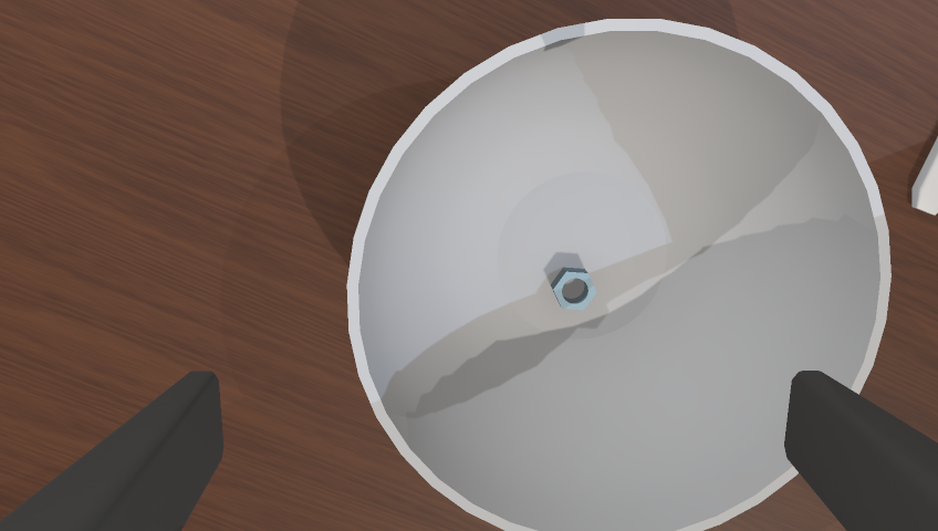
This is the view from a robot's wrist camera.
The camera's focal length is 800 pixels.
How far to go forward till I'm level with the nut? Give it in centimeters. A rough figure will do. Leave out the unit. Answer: 13
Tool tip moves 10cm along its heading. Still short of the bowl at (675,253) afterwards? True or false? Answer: true
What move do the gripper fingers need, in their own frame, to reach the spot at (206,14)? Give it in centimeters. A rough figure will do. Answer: left by 9, up by 7, forward by 14
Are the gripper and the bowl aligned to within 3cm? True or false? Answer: false
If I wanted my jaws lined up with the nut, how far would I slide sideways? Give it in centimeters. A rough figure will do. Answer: right by 3
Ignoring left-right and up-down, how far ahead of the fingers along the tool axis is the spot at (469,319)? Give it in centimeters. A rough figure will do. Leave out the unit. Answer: 13
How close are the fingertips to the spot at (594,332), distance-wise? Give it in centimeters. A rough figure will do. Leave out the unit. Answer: 14
